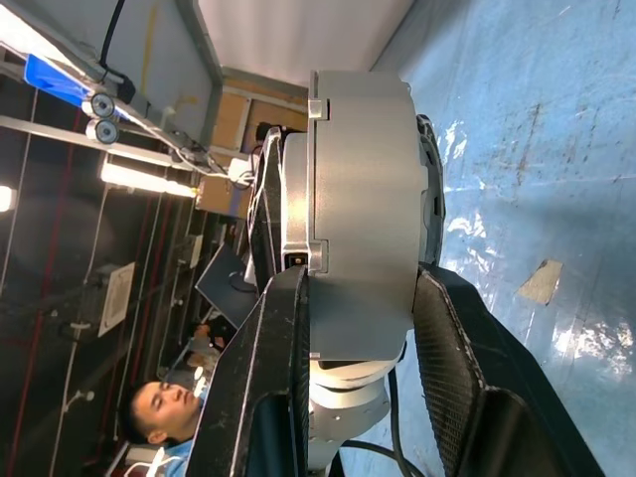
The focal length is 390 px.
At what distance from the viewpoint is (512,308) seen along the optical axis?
0.793 ft

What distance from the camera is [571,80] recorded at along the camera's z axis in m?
0.24

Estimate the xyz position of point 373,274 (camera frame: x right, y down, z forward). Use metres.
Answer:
(0.014, 0.009, 0.092)

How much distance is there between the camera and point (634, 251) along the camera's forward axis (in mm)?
172

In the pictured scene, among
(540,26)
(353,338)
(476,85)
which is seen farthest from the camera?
(476,85)

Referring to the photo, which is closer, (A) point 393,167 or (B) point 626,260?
(A) point 393,167

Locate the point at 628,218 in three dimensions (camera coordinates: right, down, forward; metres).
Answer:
(0.146, -0.009, 0.179)

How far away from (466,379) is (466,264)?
0.848 ft

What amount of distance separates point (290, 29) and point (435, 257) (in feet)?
2.81

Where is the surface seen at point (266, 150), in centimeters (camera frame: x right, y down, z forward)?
(-1.5, -2.9, 12.9)

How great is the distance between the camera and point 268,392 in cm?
6.0

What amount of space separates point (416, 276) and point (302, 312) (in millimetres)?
31

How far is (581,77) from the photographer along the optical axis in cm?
22.8

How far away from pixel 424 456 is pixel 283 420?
28.5 cm

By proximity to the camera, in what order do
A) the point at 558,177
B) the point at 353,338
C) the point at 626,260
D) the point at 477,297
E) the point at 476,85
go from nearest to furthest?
1. the point at 477,297
2. the point at 353,338
3. the point at 626,260
4. the point at 558,177
5. the point at 476,85

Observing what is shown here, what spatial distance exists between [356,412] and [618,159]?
187 mm

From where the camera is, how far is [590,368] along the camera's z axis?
179 mm

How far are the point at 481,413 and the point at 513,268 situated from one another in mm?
214

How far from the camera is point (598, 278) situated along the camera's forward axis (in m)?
0.19

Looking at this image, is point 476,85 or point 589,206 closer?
point 589,206

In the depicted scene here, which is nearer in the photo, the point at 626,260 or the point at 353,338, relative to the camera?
the point at 353,338

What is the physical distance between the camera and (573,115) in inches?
8.94

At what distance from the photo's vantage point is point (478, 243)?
0.29 meters
